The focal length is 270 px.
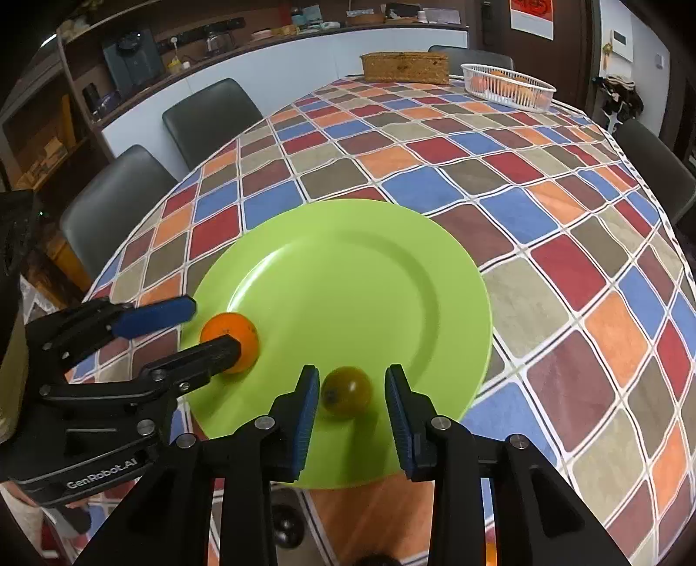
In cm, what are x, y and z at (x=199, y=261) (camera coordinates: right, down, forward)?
(-16.2, -4.0, 25.0)

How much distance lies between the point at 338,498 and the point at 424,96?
690mm

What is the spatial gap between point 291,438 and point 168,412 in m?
0.05

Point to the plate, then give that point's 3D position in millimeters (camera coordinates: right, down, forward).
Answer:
(348, 261), at (-3, -29, 206)

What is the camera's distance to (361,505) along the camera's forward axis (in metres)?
0.12

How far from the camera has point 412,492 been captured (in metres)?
0.12

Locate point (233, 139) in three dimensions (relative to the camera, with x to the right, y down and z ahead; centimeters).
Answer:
(-25.9, -34.9, 46.8)

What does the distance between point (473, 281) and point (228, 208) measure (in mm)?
288

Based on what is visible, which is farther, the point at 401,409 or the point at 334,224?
the point at 334,224

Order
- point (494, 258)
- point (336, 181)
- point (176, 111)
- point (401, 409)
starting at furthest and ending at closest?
point (176, 111)
point (336, 181)
point (494, 258)
point (401, 409)

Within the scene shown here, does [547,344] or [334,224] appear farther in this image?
[334,224]

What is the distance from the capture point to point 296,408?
0.287 feet

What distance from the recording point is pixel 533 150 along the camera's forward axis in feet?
0.96

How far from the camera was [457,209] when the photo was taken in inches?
9.12

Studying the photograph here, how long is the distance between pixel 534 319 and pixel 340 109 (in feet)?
1.73

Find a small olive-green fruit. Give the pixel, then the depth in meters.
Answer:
(347, 391), 0.128 meters

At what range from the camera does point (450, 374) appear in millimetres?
138

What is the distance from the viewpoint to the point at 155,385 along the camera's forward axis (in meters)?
0.08

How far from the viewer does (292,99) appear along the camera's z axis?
1128 millimetres
